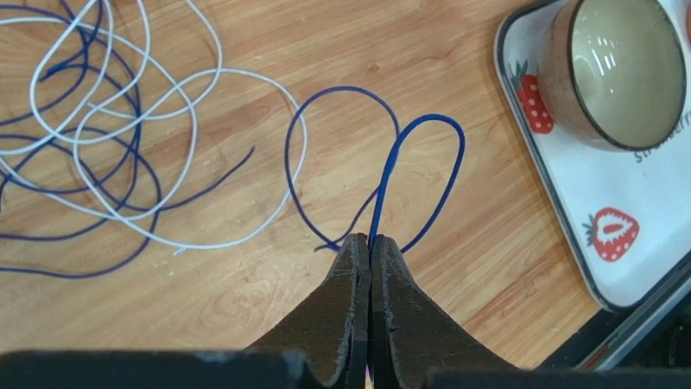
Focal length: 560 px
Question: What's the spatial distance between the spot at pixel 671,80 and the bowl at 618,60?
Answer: about 1.7 inches

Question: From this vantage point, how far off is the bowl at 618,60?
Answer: about 17.3 inches

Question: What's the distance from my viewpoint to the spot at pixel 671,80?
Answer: about 16.8 inches

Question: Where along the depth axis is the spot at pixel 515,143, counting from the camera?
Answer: about 17.3 inches

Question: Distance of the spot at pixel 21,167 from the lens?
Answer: about 11.8 inches

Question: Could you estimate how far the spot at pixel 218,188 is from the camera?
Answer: about 13.4 inches

